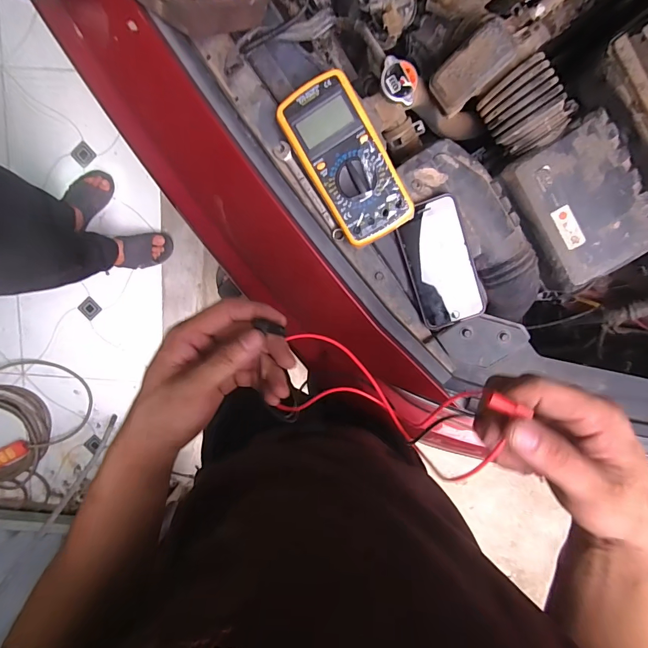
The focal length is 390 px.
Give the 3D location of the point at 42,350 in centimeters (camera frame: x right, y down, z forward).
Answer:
(-98.8, 9.3, 136.2)

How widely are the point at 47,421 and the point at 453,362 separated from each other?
59.87 inches

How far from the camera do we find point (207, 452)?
576 millimetres

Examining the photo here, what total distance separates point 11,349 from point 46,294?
273 mm

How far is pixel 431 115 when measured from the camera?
1.990 feet

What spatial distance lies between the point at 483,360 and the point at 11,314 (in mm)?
1550

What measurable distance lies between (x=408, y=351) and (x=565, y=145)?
34.1cm

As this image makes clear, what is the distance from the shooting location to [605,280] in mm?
683

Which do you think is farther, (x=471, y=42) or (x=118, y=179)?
(x=118, y=179)

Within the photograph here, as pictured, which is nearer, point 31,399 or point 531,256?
point 531,256

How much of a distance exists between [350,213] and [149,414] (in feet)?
1.011

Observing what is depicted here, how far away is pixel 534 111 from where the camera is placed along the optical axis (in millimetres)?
506

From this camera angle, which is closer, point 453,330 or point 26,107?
point 453,330

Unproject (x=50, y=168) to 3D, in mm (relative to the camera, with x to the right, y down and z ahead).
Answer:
(-955, -544, 1357)

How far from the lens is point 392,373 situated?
506 millimetres

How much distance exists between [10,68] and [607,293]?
1.840 metres

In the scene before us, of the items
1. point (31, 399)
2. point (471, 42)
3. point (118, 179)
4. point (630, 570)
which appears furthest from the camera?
point (31, 399)

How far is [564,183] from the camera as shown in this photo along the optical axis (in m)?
0.523

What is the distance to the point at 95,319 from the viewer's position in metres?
1.363

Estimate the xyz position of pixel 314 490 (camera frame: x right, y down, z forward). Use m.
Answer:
(-0.009, 0.162, 0.379)

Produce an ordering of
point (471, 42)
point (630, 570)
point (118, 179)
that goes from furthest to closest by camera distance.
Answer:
point (118, 179) > point (471, 42) > point (630, 570)

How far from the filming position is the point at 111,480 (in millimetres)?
302

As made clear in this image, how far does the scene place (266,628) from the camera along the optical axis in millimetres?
289
